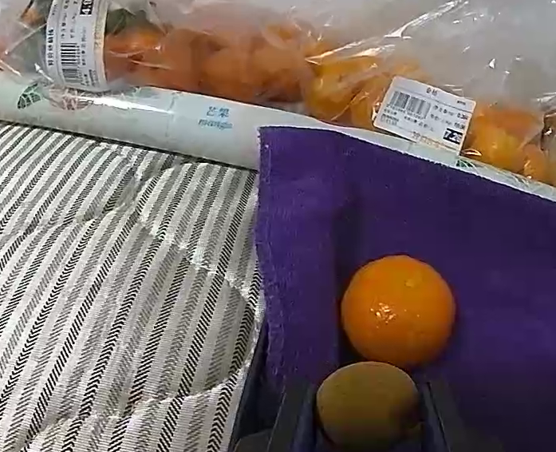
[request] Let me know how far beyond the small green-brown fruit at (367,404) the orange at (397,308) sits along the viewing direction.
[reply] approx. 5.2 cm
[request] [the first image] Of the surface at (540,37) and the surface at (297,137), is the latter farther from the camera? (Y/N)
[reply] N
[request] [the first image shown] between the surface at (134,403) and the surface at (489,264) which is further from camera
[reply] the surface at (489,264)
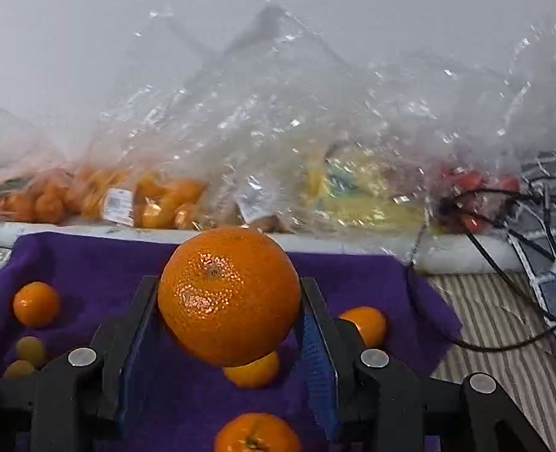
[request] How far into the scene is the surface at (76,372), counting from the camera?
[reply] approx. 6.8 cm
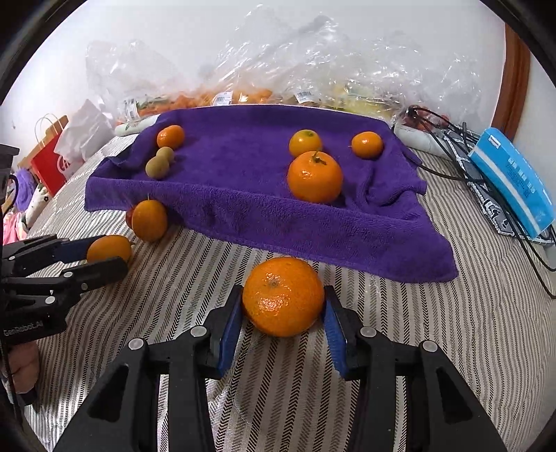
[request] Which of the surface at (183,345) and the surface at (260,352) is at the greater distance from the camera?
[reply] the surface at (260,352)
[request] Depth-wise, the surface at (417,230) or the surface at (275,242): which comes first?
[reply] the surface at (417,230)
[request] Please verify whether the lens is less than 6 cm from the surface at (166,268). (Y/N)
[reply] N
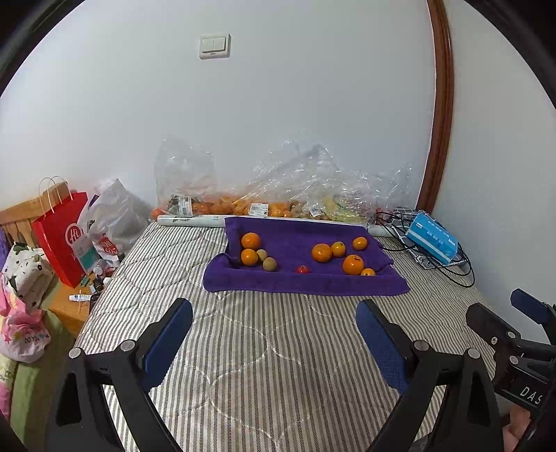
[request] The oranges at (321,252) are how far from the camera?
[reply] approx. 43.1 cm
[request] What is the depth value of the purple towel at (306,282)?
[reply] approx. 35.9 cm
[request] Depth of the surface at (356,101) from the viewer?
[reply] approx. 52.1 cm
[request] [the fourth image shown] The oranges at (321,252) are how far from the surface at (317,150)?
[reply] approx. 35.3 cm
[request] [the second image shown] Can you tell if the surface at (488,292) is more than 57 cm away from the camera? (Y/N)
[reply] N
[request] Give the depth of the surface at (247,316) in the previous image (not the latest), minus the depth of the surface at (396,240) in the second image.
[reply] -18.1 cm
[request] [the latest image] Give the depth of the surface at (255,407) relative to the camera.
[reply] approx. 19.6 cm
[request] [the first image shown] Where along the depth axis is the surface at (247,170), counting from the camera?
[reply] approx. 26.2 cm
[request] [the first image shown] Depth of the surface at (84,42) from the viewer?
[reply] approx. 22.3 cm
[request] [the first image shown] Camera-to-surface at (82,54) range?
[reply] approx. 22.7 cm
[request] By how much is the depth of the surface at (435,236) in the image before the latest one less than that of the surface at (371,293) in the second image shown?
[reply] 15.1 cm
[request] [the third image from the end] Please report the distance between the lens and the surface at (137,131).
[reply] approx. 38.8 cm
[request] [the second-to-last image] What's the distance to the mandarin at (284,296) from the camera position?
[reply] approx. 9.5 cm
